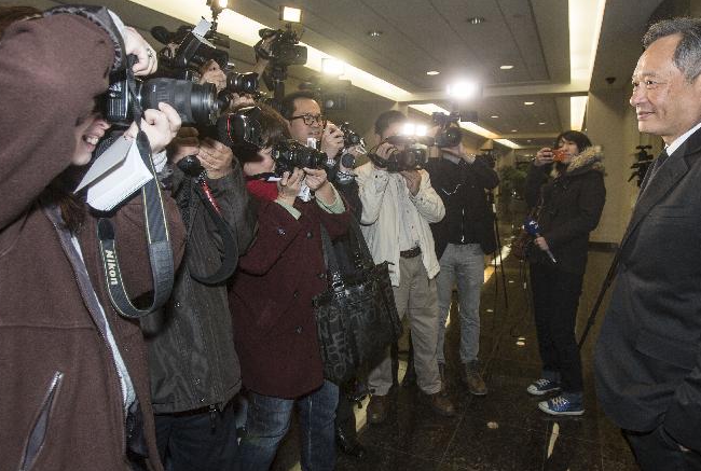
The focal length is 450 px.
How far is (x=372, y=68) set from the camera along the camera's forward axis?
7.45 metres

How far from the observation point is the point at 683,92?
1.27 m

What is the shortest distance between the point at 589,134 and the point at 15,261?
999 centimetres

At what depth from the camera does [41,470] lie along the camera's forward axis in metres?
0.73

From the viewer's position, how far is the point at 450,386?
307 centimetres

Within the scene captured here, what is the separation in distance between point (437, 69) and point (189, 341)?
7.01 m

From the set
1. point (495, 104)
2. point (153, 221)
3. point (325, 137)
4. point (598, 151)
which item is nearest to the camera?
point (153, 221)

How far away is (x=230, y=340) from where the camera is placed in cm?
150

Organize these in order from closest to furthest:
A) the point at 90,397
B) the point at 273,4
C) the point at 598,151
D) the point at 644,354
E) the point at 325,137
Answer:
1. the point at 90,397
2. the point at 644,354
3. the point at 325,137
4. the point at 598,151
5. the point at 273,4

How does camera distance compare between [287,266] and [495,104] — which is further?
[495,104]

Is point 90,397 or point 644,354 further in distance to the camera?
point 644,354

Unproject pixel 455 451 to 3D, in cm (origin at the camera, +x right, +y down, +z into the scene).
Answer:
(57, 116, 236)

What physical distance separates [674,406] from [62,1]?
5603 mm

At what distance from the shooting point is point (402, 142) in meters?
2.47

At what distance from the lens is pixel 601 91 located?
853 cm

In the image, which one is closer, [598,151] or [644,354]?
[644,354]

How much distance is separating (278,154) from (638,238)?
3.96 ft

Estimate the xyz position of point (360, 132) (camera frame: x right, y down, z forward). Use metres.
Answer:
(0.26, -2.44, 10.52)

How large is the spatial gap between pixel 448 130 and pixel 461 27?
120 inches

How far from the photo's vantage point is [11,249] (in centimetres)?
74

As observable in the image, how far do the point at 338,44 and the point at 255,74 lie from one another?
495cm

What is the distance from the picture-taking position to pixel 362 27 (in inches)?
210

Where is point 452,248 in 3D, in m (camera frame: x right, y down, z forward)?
(0.69, 0.09, 2.98)
